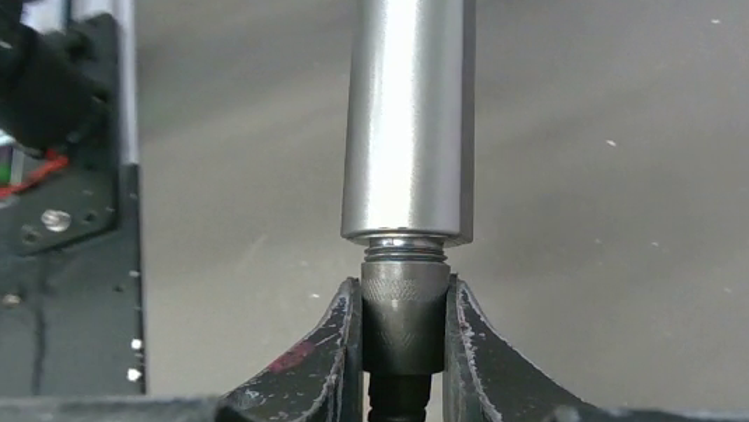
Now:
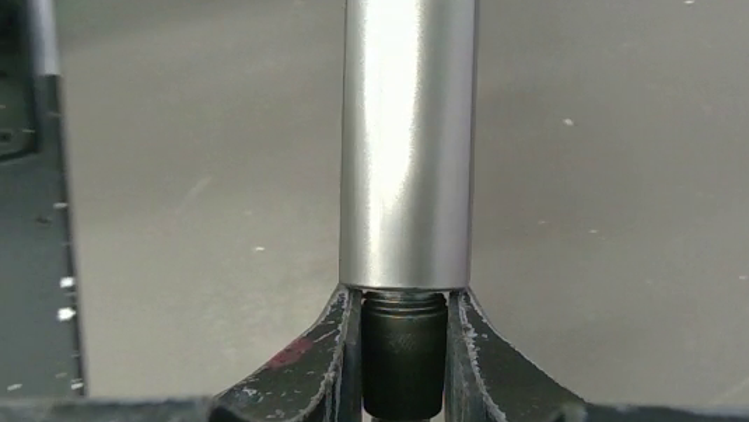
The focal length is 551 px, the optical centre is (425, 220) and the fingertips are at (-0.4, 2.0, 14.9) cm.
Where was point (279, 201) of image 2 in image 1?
[330, 250]
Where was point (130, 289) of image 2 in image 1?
[194, 343]
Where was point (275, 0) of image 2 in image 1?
[323, 78]
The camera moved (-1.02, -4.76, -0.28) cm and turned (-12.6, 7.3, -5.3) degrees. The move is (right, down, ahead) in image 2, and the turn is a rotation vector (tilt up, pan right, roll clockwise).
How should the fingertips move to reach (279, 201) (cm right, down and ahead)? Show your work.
Match in image 1: (330, 250)
Lens distortion: small
With the camera's turn undone = (330, 250) rotated by (12.6, -7.3, 5.3) degrees = (257, 114)
Disparity in y = 114 - 201 = -87 px
Pixels from centre = 114 - 220 = -106 px
Depth = (focal length · move down - pixels from centre · move ahead) / disparity = (551 · (-4.76) - (-106) · (-0.28)) / (-87) = (-2622.76 - 29.68) / (-87) = -2652.44 / (-87) = 30.5 cm
Right of the camera = (x - centre x) · depth / focal length = (279 - 425) · 30.5 / 551 = -8.1 cm
Down from the camera = (y - centre y) · depth / focal length = (201 - 220) · 30.5 / 551 = -1.1 cm
From the fingertips = (right, down, depth) - fingertips = (-8.1, -1.1, 30.5) - (-0.4, 2.0, 14.9) = (-7.7, -3.1, 15.6) cm
Between the fingers? no
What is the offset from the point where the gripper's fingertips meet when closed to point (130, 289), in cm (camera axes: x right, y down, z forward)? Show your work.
Match in image 1: (194, 343)
Lens distortion: small
With the camera's turn undone = (194, 343) rotated by (12.6, -7.3, 5.3) degrees = (107, 198)
Disparity in y = 198 - 289 = -91 px
Pixels from centre = 198 - 220 = -22 px
Depth = (focal length · move down - pixels from centre · move ahead) / disparity = (551 · (-4.76) - (-22) · (-0.28)) / (-91) = (-2622.76 - 6.16) / (-91) = -2628.92 / (-91) = 28.9 cm
Right of the camera ≈ -15.6 cm
Down from the camera ≈ 3.7 cm
From the fingertips = (right, down, depth) - fingertips = (-15.6, 3.7, 28.9) - (-0.4, 2.0, 14.9) = (-15.2, 1.7, 14.0) cm
Between the fingers? no
